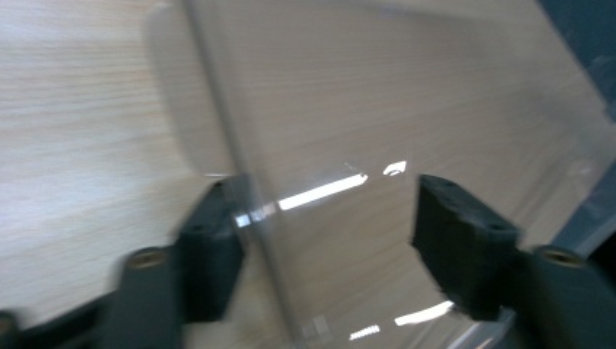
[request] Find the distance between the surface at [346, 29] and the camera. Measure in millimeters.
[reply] 187mm
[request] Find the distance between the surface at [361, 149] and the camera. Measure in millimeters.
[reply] 155mm
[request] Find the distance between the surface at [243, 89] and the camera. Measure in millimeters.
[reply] 132mm
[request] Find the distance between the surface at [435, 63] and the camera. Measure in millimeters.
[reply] 231mm
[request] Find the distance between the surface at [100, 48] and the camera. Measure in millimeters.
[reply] 107mm
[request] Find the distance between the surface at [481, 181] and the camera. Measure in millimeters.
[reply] 203mm
